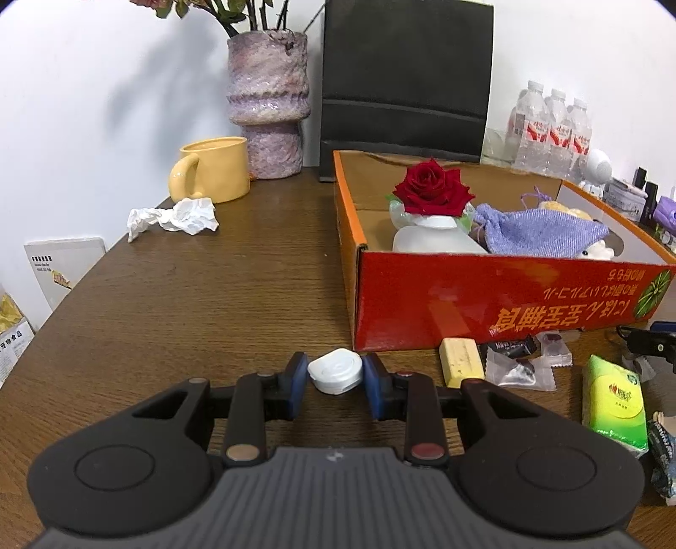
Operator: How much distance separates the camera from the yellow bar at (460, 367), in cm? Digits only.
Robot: 16.3
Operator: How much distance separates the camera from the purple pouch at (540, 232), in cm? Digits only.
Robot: 24.1
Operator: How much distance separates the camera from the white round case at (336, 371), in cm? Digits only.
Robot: 14.7
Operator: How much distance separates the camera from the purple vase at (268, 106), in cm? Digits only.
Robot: 39.8
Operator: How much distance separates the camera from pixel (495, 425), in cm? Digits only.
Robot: 6.5
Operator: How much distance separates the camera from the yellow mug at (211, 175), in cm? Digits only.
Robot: 36.8
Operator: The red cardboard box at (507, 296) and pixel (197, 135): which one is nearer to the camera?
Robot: red cardboard box at (507, 296)
